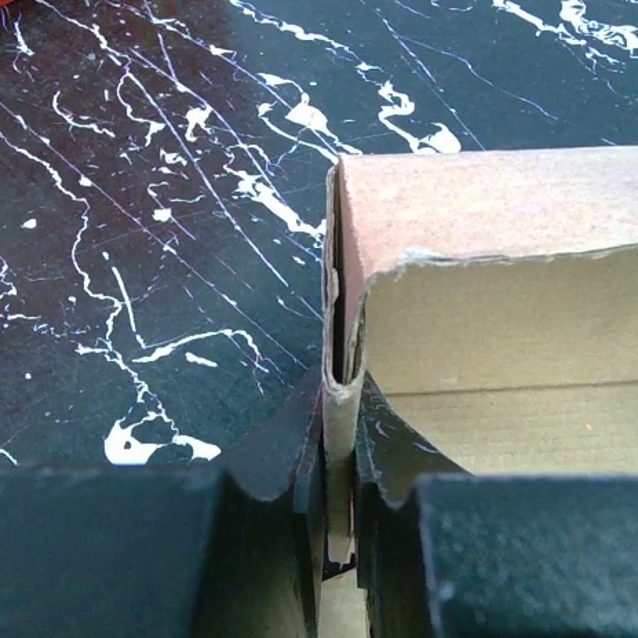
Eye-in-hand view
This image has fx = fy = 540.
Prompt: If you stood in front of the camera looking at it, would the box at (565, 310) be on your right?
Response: no

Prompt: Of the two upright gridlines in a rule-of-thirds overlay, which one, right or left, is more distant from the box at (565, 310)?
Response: left

